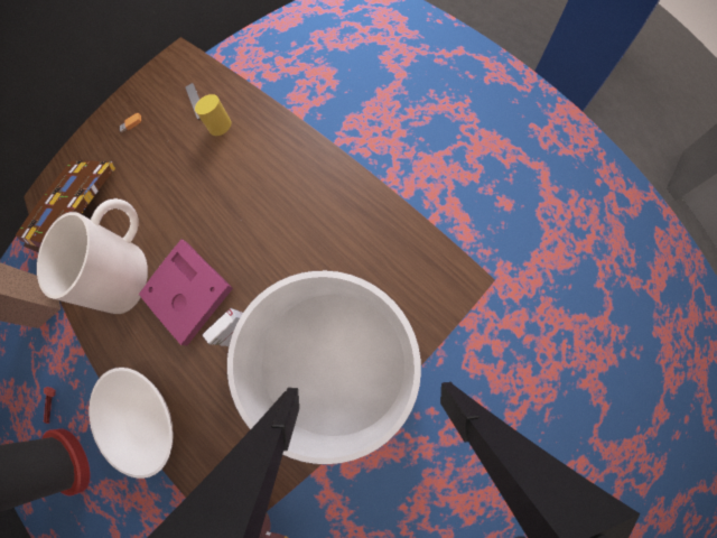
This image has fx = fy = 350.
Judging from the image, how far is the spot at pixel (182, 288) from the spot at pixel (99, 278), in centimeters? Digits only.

8.9

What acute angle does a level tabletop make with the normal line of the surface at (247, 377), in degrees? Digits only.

0

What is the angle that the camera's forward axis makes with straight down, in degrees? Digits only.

15

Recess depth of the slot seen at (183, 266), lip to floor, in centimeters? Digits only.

0.5

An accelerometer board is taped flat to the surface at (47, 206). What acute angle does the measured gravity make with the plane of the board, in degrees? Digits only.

71

